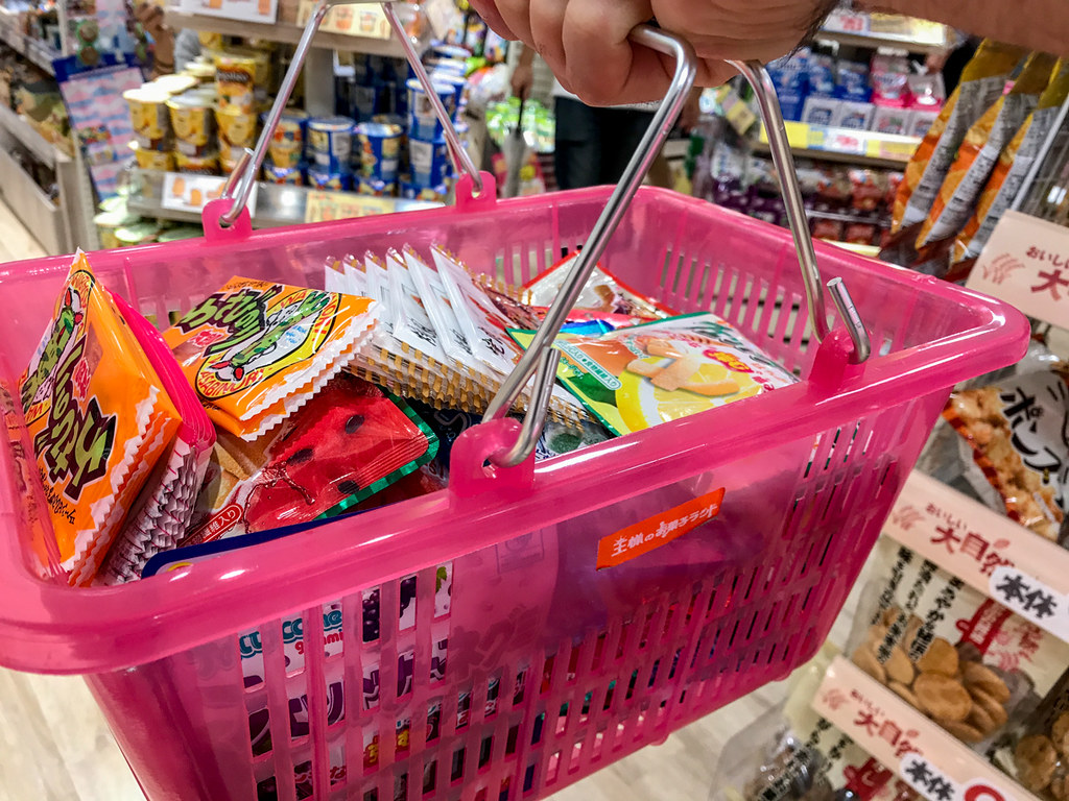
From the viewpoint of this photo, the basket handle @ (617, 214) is 0.375m away.
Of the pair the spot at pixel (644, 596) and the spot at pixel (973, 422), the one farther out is the spot at pixel (973, 422).
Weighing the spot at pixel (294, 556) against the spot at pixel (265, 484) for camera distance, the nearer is the spot at pixel (294, 556).
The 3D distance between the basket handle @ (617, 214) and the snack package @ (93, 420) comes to 0.206m.
